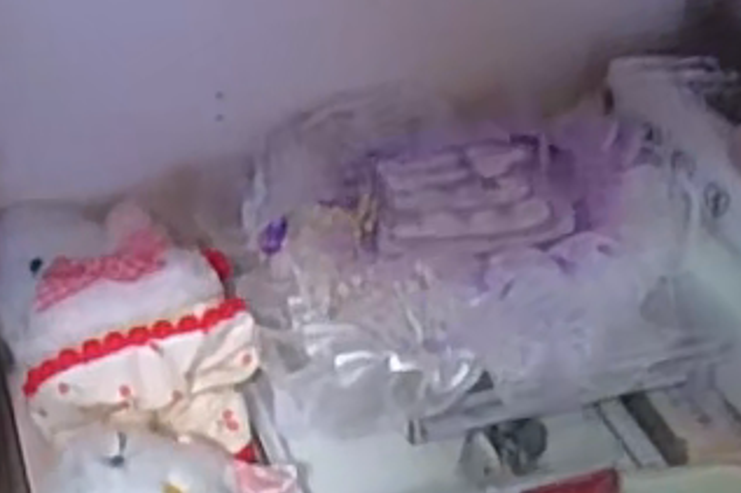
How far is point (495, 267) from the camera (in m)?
0.408
